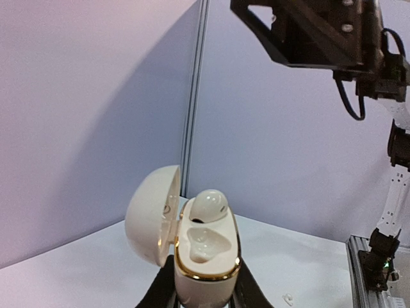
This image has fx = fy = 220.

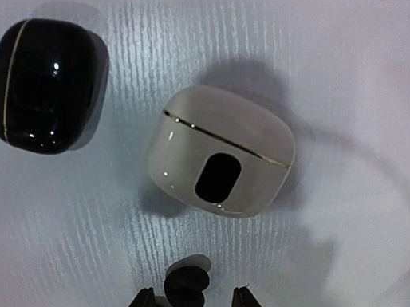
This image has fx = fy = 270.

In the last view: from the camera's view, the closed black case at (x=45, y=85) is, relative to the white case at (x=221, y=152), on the left.
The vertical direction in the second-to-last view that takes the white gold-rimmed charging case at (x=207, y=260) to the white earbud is up.
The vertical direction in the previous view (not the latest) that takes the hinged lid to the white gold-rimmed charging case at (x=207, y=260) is down.
